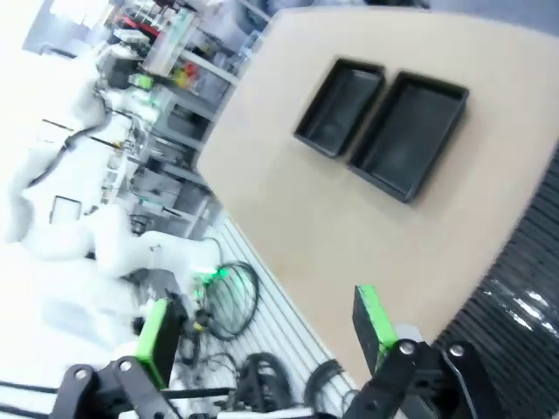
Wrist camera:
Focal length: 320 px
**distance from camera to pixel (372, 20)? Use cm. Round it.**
Approximately 57 centimeters.

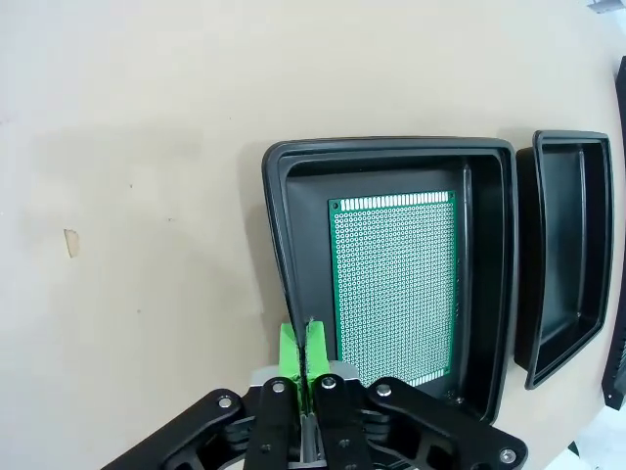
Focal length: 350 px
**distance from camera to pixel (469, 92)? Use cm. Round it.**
Approximately 19 centimeters.

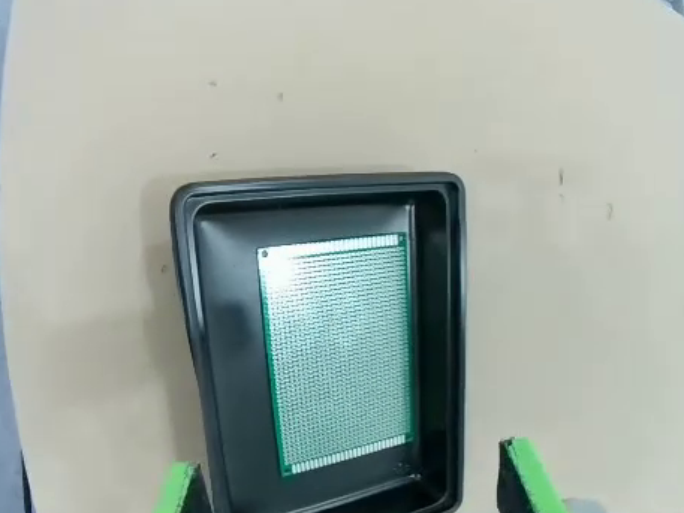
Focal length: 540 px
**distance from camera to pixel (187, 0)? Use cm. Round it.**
Approximately 22 centimeters.

